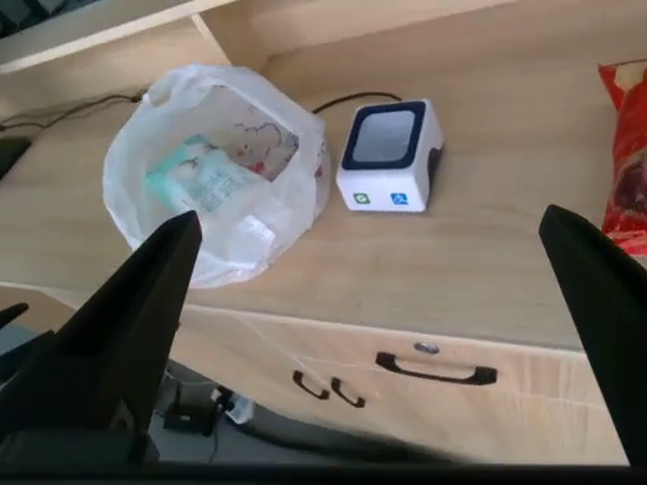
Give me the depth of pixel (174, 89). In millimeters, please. 619 millimeters.
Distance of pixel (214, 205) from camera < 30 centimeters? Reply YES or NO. NO.
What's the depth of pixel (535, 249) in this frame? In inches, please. 16.6 inches.
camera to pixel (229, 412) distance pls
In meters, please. 1.384 meters.
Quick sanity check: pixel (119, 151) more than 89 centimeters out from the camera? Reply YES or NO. NO.
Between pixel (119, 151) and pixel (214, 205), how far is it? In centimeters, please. 18.6 centimeters.
